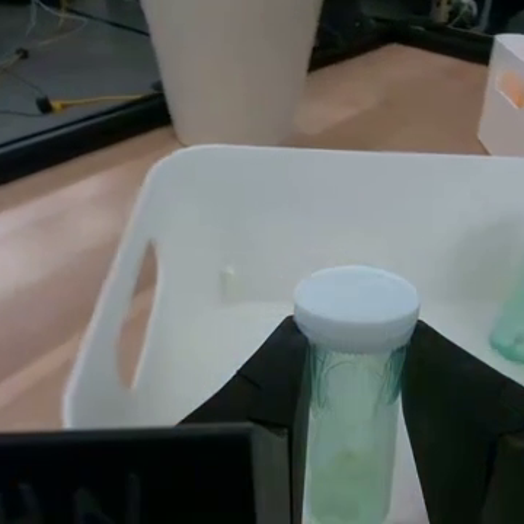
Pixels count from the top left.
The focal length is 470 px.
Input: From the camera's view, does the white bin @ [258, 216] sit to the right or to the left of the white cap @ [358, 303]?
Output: left
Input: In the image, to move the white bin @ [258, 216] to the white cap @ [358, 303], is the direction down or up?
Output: down
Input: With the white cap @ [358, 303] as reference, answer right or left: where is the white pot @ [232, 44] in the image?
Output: left
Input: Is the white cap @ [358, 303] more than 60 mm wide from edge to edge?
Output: no
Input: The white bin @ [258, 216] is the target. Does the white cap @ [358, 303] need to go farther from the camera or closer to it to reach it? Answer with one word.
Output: farther
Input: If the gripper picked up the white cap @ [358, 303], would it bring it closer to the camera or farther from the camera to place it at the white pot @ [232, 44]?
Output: farther
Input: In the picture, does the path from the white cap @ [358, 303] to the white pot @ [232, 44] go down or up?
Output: up
